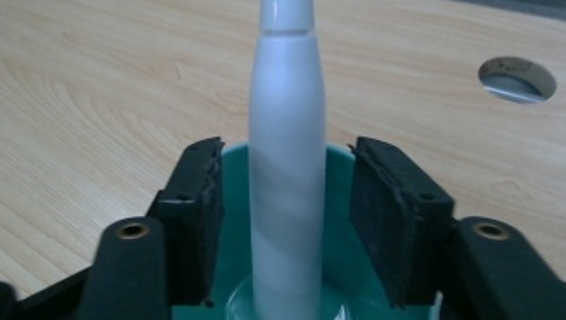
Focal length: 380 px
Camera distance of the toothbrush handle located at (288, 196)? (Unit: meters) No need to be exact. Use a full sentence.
The toothbrush handle located at (288, 196) appears at a camera distance of 0.10 meters.
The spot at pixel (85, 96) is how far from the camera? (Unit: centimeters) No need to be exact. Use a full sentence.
Looking through the camera, the spot at pixel (85, 96) is about 29 centimeters away.
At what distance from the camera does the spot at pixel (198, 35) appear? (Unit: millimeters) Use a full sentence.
The spot at pixel (198, 35) has a depth from the camera of 332 millimeters.
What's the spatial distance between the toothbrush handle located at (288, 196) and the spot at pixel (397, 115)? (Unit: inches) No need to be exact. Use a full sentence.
Measured in 3D, the distance from the toothbrush handle located at (288, 196) to the spot at pixel (397, 115) is 7 inches.
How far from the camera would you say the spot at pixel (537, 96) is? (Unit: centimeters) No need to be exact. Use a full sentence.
From the viewpoint of this photo, the spot at pixel (537, 96) is 28 centimeters away.
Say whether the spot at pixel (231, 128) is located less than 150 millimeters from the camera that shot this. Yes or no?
No
